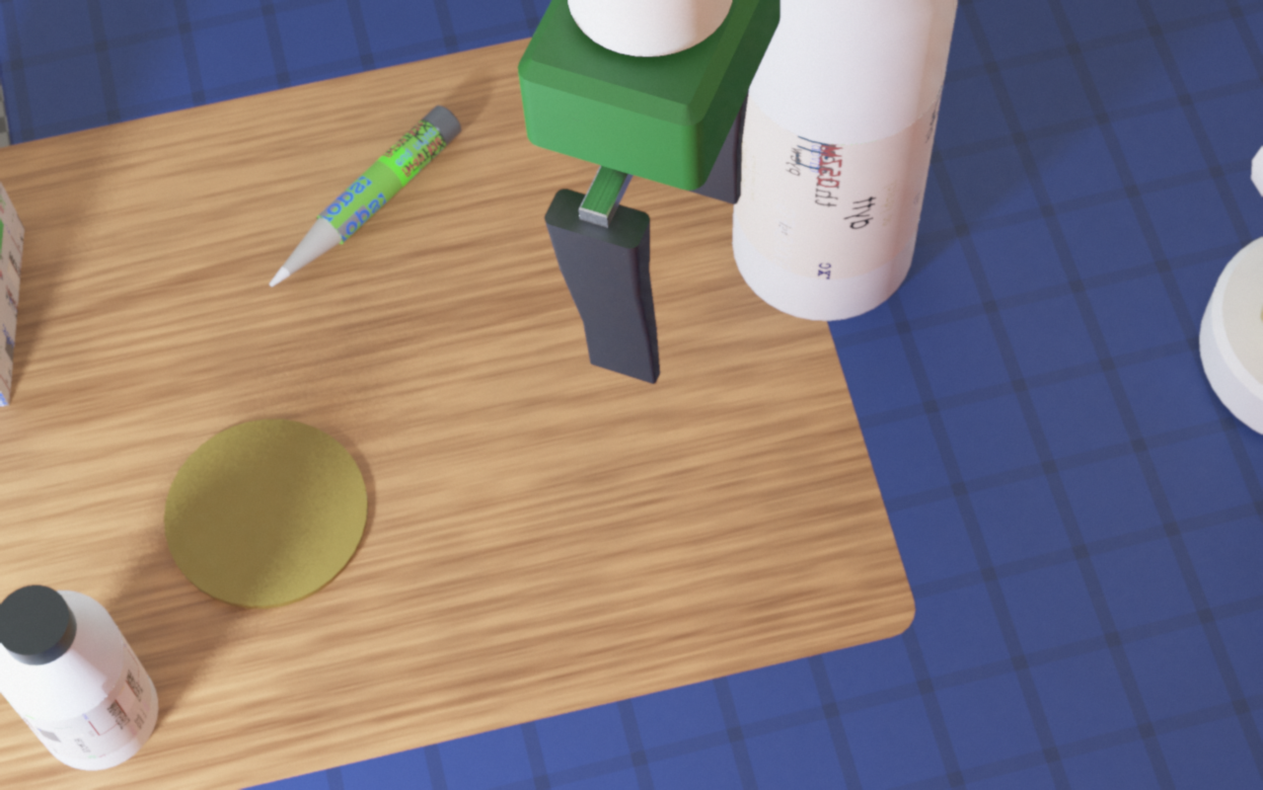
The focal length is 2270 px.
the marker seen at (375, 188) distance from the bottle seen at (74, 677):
30.2 cm.
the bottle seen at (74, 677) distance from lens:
92.1 cm.
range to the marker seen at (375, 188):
110.7 cm.
